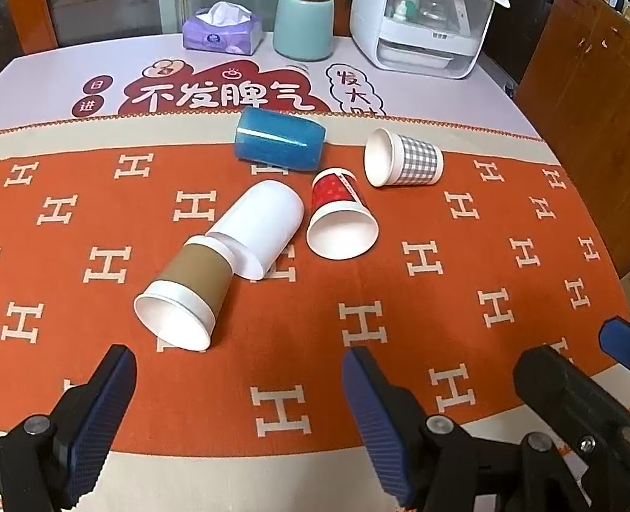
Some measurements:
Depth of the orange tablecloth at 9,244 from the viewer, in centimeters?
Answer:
33.6
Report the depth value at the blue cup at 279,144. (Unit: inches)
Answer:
17.0
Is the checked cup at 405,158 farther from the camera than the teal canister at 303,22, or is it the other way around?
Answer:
teal canister
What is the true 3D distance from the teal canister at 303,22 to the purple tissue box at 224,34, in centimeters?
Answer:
15.2
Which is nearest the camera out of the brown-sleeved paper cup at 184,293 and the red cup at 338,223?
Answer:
brown-sleeved paper cup
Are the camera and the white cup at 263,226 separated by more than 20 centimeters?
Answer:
yes
